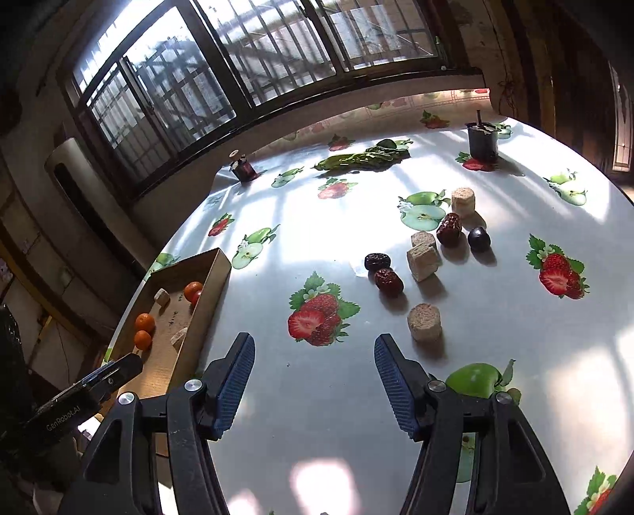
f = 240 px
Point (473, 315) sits 18 cm from the camera.
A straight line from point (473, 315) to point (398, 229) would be 14 cm long.
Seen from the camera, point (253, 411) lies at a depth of 19 cm.
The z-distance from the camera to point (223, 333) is 28 cm.
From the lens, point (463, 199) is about 23 cm away.
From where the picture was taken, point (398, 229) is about 28 cm away.
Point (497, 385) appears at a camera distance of 13 cm.
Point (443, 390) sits 7 cm from the camera.
